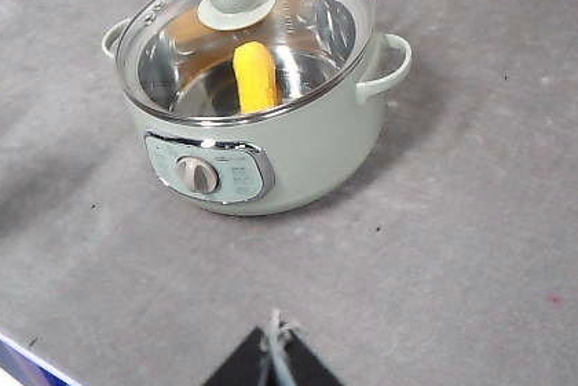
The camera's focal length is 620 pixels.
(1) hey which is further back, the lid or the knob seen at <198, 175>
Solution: lid
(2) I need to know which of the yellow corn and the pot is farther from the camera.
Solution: yellow corn
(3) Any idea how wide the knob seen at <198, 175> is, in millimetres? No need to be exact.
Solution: 39
